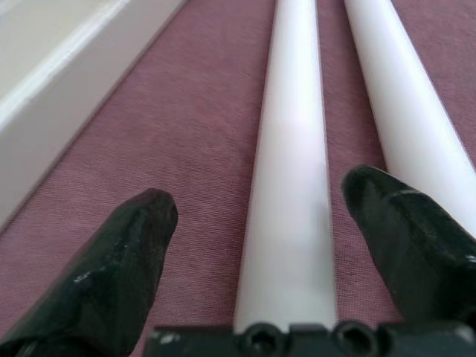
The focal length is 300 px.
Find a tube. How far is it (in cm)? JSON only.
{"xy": [405, 137], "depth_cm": 13.8}
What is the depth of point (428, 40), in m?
0.23
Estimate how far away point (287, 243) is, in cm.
10.5
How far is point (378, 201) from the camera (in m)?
0.08
